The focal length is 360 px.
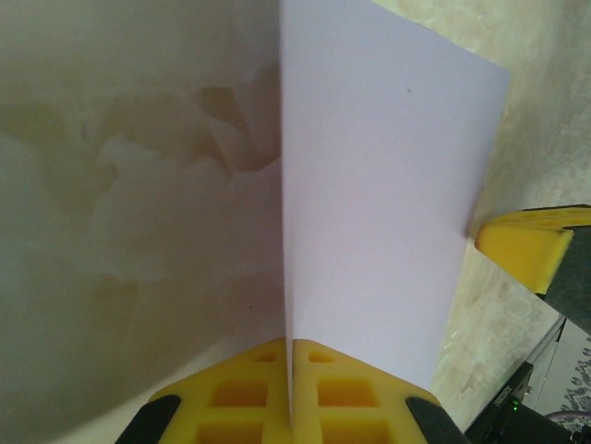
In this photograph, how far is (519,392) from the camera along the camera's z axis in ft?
1.447

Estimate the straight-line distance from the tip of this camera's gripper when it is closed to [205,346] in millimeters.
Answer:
25

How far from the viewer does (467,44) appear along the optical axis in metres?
0.147

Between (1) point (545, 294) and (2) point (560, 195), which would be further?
(2) point (560, 195)

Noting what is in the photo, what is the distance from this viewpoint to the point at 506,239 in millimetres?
184

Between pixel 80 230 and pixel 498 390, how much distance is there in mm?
463

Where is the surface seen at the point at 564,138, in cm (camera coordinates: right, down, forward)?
(22.0, -6.9, 28.7)

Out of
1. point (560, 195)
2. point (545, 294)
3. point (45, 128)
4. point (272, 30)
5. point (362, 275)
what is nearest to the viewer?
point (45, 128)

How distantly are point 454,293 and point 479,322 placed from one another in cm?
7.7

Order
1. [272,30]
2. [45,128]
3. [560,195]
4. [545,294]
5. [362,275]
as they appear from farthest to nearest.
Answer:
[560,195] → [545,294] → [362,275] → [272,30] → [45,128]

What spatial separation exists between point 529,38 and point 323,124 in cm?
15.6

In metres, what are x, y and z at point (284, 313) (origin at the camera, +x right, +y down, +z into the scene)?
(-0.001, 0.028, 0.116)

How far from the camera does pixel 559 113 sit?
0.258m

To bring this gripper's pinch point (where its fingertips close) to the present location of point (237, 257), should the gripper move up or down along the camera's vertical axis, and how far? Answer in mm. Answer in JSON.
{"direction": "up", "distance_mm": 26}

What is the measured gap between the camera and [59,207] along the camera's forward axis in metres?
0.067

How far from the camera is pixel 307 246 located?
0.117 meters

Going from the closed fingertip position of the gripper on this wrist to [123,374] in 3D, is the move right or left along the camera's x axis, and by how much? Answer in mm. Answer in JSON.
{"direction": "left", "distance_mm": 40}

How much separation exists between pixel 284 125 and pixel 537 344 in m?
0.552

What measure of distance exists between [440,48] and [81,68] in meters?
0.124

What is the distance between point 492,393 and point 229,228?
0.412m

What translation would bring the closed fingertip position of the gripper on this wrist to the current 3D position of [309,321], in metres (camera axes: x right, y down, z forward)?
(0.006, 0.000, 0.036)

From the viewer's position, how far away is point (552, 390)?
646 mm

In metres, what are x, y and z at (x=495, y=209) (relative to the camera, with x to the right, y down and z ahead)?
(0.128, -0.010, 0.224)

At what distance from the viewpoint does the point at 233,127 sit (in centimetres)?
8.6

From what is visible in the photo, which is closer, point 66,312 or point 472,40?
point 66,312

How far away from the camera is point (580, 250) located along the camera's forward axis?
0.537 feet

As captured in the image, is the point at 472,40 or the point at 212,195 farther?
the point at 472,40
